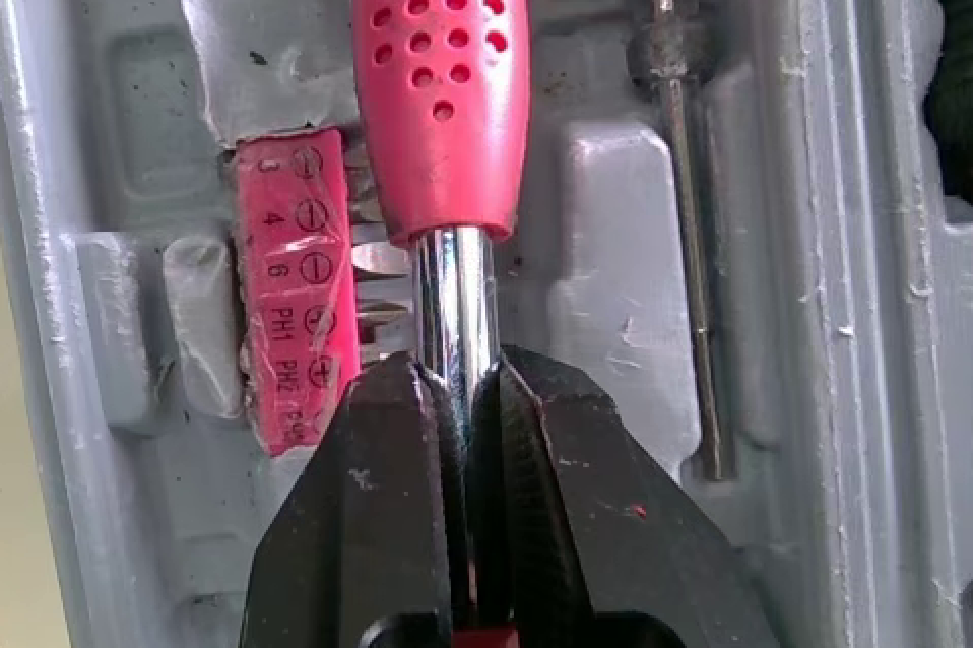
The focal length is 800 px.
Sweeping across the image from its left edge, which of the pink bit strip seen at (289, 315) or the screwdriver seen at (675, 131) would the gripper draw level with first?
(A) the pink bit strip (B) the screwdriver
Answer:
(A)
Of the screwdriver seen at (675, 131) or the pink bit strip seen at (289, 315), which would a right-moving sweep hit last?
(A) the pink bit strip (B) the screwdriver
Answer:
(B)
